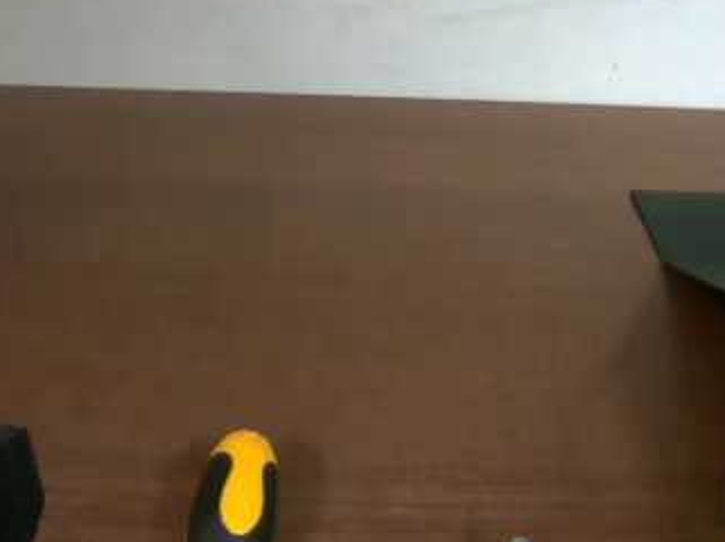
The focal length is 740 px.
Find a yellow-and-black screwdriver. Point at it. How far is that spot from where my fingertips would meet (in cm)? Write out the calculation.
Where the fingertips would meet: at (383, 460), depth: about 9.5 cm
Yellow-and-black screwdriver: at (236, 504), depth: about 24.8 cm
Forward = object depth - fingertip depth = 24.8 - 9.5 = 15.3 cm
Right of the fingertips: about -5.2 cm
Down from the fingertips: about 7.0 cm
Total distance = sqrt(forward^2 + right^2 + down^2) = sqrt(15.3^2 + (-5.2)^2 + 7.0^2) = 17.6 cm
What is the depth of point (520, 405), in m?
0.33
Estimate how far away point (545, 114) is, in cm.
60.6
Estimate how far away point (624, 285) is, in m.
0.41
